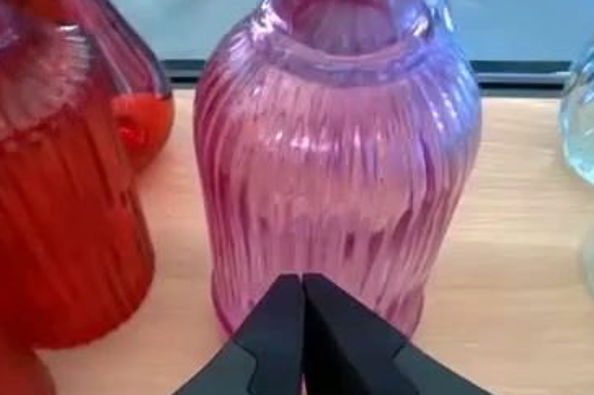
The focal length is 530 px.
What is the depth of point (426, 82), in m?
0.104
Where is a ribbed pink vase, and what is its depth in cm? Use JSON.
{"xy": [340, 116], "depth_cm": 10.2}
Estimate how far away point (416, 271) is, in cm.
13.2
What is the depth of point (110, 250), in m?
0.158
